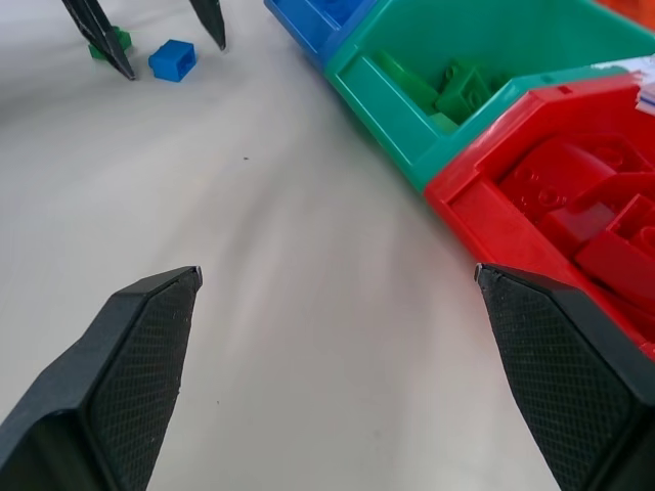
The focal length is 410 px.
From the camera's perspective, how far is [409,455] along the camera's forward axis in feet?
0.494

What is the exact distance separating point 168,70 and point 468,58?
0.735 feet

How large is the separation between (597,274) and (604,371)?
12.0 cm

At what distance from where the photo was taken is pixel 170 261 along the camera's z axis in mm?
197

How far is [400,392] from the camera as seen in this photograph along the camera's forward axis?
166 millimetres

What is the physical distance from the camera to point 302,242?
212mm

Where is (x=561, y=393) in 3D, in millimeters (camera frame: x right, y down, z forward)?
(41, 26, 69)

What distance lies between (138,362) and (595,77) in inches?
9.74

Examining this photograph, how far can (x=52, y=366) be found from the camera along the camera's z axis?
59mm

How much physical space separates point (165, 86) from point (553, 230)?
261 millimetres

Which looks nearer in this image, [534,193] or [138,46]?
[534,193]

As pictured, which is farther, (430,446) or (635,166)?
(635,166)

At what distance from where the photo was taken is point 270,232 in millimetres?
215

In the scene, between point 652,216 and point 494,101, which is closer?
point 652,216

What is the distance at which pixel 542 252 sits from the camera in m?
0.168

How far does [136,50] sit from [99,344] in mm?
317

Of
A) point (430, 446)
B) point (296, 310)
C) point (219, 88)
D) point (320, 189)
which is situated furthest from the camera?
point (219, 88)

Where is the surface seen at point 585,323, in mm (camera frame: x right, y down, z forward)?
(45, 14, 68)

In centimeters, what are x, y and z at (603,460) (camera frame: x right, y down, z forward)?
(4.2, 3.3, 6.0)

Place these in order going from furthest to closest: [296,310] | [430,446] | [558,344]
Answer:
[296,310] > [430,446] > [558,344]

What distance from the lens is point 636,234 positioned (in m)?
0.154

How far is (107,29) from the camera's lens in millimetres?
260

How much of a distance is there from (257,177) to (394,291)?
10.5 cm
